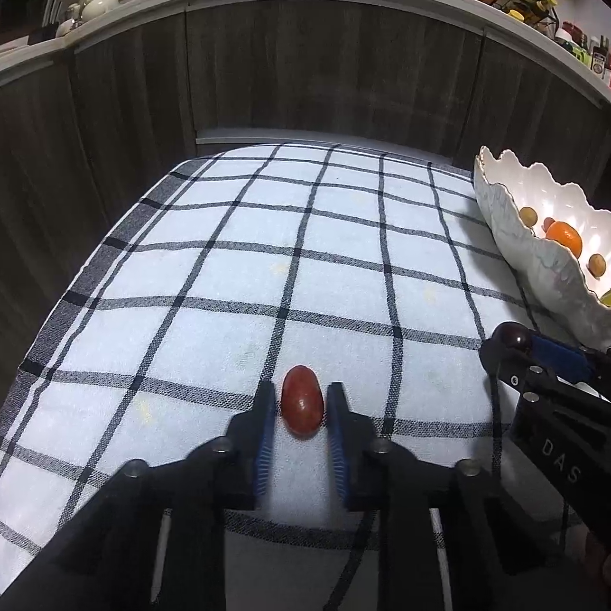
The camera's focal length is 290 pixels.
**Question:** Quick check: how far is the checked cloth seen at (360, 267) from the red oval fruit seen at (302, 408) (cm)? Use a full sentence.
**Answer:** The distance of the checked cloth seen at (360, 267) from the red oval fruit seen at (302, 408) is about 10.7 cm.

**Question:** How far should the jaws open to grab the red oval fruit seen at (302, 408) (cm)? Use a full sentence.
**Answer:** The real width of the red oval fruit seen at (302, 408) is roughly 1.7 cm.

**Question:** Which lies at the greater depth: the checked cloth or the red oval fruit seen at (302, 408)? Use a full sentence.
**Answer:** Between the checked cloth and the red oval fruit seen at (302, 408), the greater distance from the camera belongs to the checked cloth.

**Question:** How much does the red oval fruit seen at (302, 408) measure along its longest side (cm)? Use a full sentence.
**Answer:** In real life, the red oval fruit seen at (302, 408) is about 3.0 cm long.

